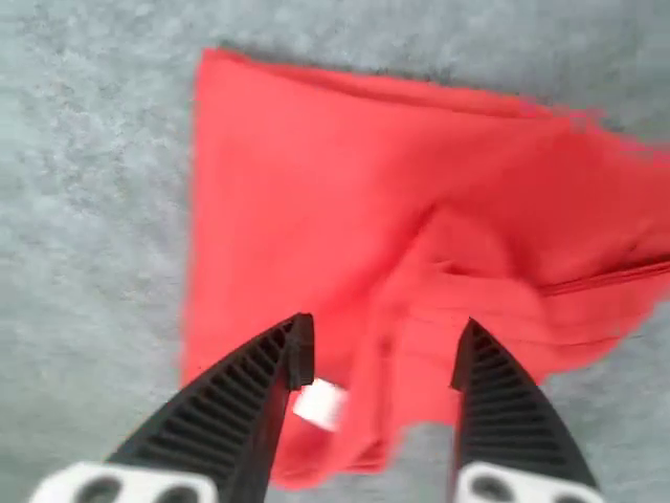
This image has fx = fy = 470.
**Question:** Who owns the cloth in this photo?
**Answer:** Can't tell from the photo.

**Question:** Camera distance of the red shirt at (315, 210), in metres? Reply in plain English.
**Answer:** Close to 0.187m.

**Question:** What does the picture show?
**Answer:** It shows a crumpled red cloth on a grey surface, with two black gripper fingers in front of it.

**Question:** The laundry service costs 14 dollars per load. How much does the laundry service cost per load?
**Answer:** It costs 14 dollars per load.

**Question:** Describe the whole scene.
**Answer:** A piece of red fabric lies partly folded and crumpled on a mottled grey surface, with a small white patch near its lower part. Two black ridged gripper fingers with white parts at their bases reach in from the bottom of the view. The image is somewhat blurry.

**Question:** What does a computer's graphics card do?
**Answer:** It produces the images that are shown on the screen.

